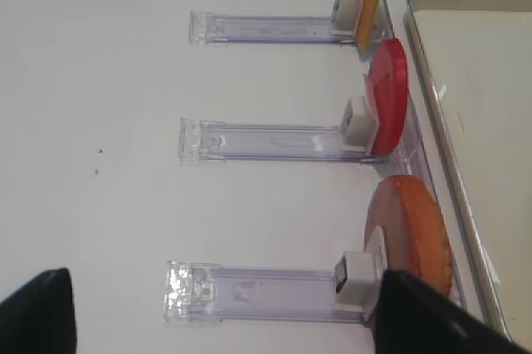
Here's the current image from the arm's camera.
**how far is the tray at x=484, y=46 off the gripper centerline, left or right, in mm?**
right by 229mm

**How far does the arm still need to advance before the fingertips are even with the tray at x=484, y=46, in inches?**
13.7in

